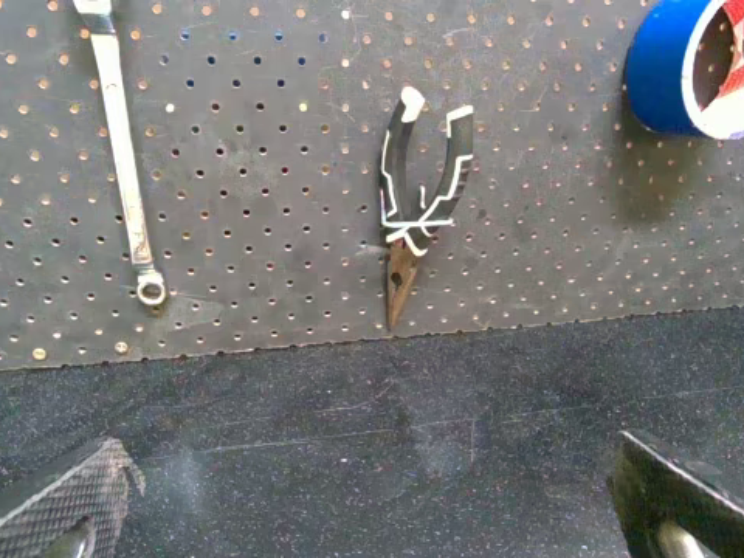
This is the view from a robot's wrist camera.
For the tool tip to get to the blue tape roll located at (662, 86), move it 172 millimeters to the right, 44 millimeters up and 272 millimeters forward.
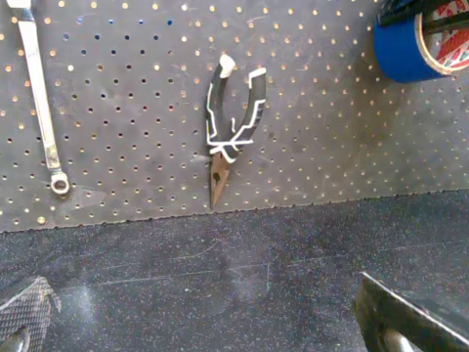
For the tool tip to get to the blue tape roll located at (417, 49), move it 186 millimeters to the right, 50 millimeters up and 249 millimeters forward.
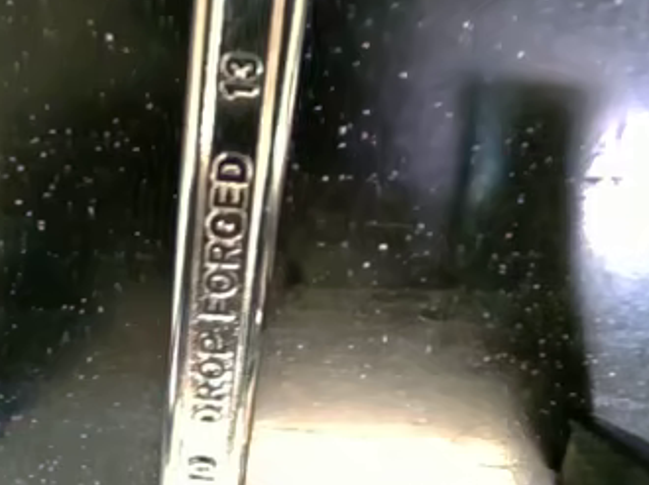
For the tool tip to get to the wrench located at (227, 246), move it 2 millimeters to the left, 37 millimeters up and 0 millimeters back.
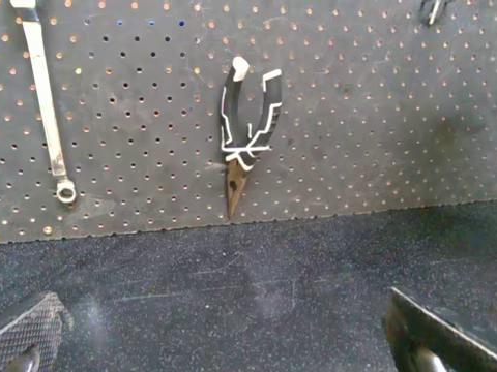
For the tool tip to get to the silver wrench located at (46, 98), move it 157 millimeters to the left, 15 millimeters up and 207 millimeters forward.
